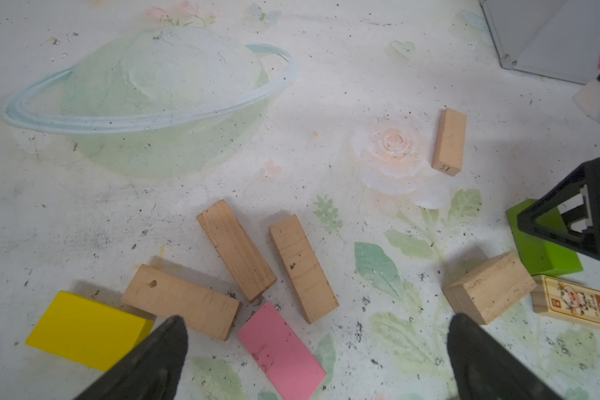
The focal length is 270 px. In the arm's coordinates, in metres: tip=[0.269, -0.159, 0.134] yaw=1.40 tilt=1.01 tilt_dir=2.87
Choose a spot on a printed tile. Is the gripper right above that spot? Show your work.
Printed tile: pixel (573, 300)
Going straight down, the gripper lands at: (292, 342)
Offset right in the image ≈ 0.239 m
Offset up in the image ≈ 0.027 m
Image right, in the arm's axes = (cos(yaw), sin(yaw)) = (cos(1.40), sin(1.40)) = (0.170, 0.985)
Image up, in the arm's axes = (-sin(yaw), cos(yaw)) = (-0.985, 0.170)
Move = offset right * image right + offset up * image up = 0.239 * (0.170, 0.985) + 0.027 * (-0.985, 0.170) = (0.014, 0.240) m
Target = tip + move = (0.269, -0.159) + (0.014, 0.240) = (0.283, 0.081) m
Length of the move = sqrt(0.014^2 + 0.240^2) = 0.240 m
Lined up (within 0.02 m)? 0.240 >= 0.02, so no
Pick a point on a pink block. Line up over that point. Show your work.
Pink block: pixel (281, 356)
Going straight down, the gripper lands at: (292, 342)
Offset right in the image ≈ -0.007 m
Offset up in the image ≈ -0.007 m
Image right, in the arm's axes = (cos(yaw), sin(yaw)) = (cos(1.40), sin(1.40)) = (0.170, 0.985)
Image up, in the arm's axes = (-sin(yaw), cos(yaw)) = (-0.985, 0.170)
Move = offset right * image right + offset up * image up = -0.007 * (0.170, 0.985) + (-0.007) * (-0.985, 0.170) = (0.006, -0.008) m
Target = tip + move = (0.269, -0.159) + (0.006, -0.008) = (0.275, -0.167) m
Length of the move = sqrt(0.006^2 + (-0.008)^2) = 0.010 m
Lined up before the move (within 0.02 m)? 0.010 < 0.02, so yes
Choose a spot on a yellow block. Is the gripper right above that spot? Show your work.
Yellow block: pixel (86, 331)
Going straight down, the gripper lands at: (292, 342)
Offset right in the image ≈ -0.130 m
Offset up in the image ≈ 0.006 m
Image right, in the arm's axes = (cos(yaw), sin(yaw)) = (cos(1.40), sin(1.40)) = (0.170, 0.985)
Image up, in the arm's axes = (-sin(yaw), cos(yaw)) = (-0.985, 0.170)
Move = offset right * image right + offset up * image up = -0.130 * (0.170, 0.985) + 0.006 * (-0.985, 0.170) = (-0.028, -0.127) m
Target = tip + move = (0.269, -0.159) + (-0.028, -0.127) = (0.241, -0.286) m
Length of the move = sqrt((-0.028)^2 + (-0.127)^2) = 0.130 m
Lined up (within 0.02 m)? 0.130 >= 0.02, so no
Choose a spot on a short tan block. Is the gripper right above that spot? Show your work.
Short tan block: pixel (489, 285)
Going straight down, the gripper lands at: (292, 342)
Offset right in the image ≈ 0.150 m
Offset up in the image ≈ 0.034 m
Image right, in the arm's axes = (cos(yaw), sin(yaw)) = (cos(1.40), sin(1.40)) = (0.170, 0.985)
Image up, in the arm's axes = (-sin(yaw), cos(yaw)) = (-0.985, 0.170)
Move = offset right * image right + offset up * image up = 0.150 * (0.170, 0.985) + 0.034 * (-0.985, 0.170) = (-0.008, 0.154) m
Target = tip + move = (0.269, -0.159) + (-0.008, 0.154) = (0.261, -0.005) m
Length of the move = sqrt((-0.008)^2 + 0.154^2) = 0.154 m
Lined up (within 0.02 m)? 0.154 >= 0.02, so no
